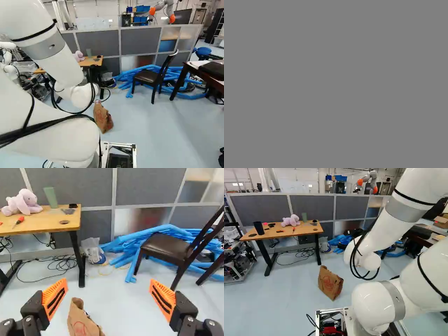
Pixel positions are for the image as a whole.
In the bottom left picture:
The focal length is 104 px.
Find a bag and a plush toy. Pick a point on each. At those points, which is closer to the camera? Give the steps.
Bag: at (87, 331), depth ≈ 64.0 cm
Plush toy: at (22, 203), depth ≈ 79.6 cm
Comparison: 64.0 < 79.6
Closer: bag
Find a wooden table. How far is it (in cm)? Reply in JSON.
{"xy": [59, 225], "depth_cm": 72.3}
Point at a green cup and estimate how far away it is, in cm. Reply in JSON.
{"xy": [50, 197], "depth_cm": 91.7}
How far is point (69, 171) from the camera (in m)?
0.950
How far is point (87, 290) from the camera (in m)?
1.134
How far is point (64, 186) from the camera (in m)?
1.021
